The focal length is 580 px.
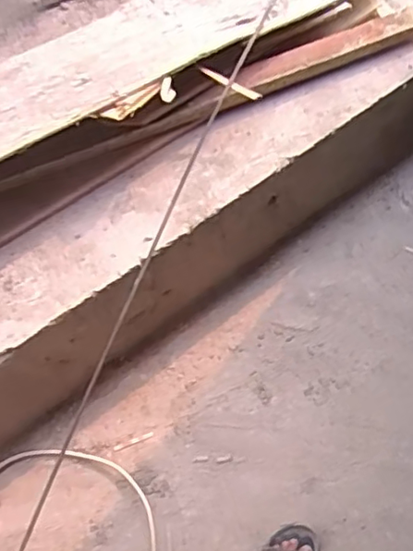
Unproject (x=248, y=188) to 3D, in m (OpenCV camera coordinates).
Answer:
(0.093, -0.181, 1.250)

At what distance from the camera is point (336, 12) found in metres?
1.332

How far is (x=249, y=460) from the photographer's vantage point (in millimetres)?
1236

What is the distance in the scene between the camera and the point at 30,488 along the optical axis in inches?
49.83

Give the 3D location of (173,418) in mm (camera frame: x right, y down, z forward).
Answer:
(-72, 327, 1313)

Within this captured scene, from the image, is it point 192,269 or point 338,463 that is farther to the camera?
point 192,269

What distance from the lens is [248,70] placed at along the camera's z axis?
1.304 m

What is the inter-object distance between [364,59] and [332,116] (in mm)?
161

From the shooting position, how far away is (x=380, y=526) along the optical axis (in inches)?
44.57

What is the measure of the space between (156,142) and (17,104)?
27.8 cm

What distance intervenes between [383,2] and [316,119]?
14.98 inches

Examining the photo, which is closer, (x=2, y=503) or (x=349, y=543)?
(x=349, y=543)

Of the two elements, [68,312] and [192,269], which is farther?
[192,269]

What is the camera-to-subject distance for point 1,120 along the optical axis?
122.0 cm

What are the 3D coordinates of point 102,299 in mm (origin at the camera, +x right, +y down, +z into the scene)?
(-199, 53, 1183)

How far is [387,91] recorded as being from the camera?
1313 mm

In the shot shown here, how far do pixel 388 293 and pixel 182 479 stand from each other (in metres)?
0.652

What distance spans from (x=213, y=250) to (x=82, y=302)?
31.3 centimetres

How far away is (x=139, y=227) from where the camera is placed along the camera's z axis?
1248mm

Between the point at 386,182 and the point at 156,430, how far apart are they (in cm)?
88.1

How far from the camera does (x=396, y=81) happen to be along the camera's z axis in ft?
4.311
